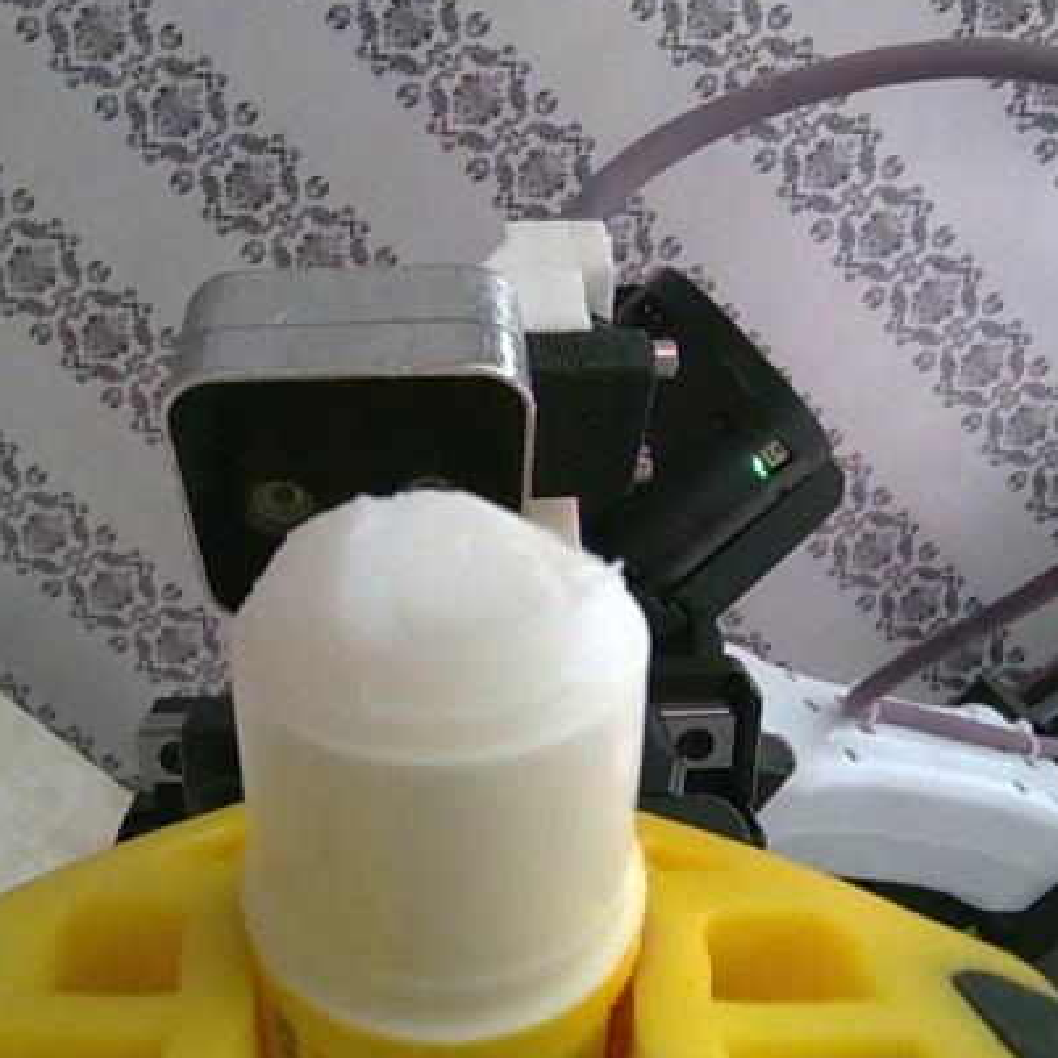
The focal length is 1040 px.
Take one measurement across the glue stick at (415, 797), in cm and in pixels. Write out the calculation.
Real size ≈ 2.4 cm
Edges: (246, 797), (635, 797)
Apparent size = 635 − 246 = 389 px
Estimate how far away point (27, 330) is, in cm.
65.5
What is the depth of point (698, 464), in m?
0.22
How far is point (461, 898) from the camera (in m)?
0.06
